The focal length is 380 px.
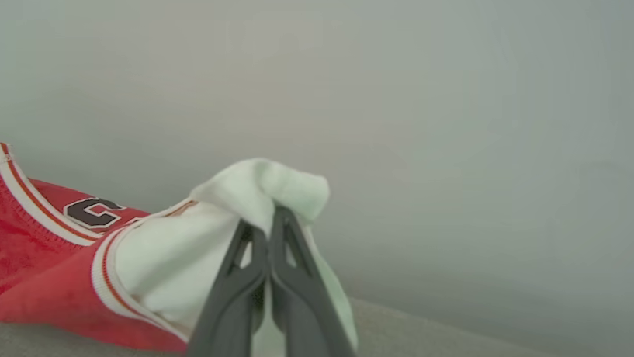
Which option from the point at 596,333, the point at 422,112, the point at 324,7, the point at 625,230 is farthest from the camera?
the point at 596,333

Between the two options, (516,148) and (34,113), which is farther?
(34,113)

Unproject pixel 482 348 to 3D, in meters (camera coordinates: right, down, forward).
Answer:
(0.115, 0.120, 0.276)

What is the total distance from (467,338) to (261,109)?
25.9cm

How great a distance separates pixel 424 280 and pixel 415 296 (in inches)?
0.92

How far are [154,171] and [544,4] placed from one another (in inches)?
15.74

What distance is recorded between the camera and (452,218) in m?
0.418

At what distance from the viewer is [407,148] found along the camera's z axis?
14.72 inches

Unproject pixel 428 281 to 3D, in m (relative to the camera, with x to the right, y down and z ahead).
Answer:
(0.128, 0.119, 0.454)

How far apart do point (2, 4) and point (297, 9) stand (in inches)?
11.59

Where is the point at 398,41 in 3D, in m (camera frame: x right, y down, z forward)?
(0.063, -0.109, 0.316)

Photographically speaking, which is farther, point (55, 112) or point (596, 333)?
point (596, 333)

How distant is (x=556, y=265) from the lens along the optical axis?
0.436 metres

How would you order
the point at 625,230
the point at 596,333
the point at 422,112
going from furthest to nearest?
the point at 596,333
the point at 625,230
the point at 422,112

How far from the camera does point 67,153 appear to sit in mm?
440

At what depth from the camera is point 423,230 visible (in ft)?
1.412

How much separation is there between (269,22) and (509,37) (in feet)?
0.604

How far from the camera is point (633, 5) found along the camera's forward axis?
28.3cm

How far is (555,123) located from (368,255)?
22.4 cm

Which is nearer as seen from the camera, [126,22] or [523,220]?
[126,22]

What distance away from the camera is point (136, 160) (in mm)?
429

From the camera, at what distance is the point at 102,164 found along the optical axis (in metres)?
0.441

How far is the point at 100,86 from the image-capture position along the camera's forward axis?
374 mm
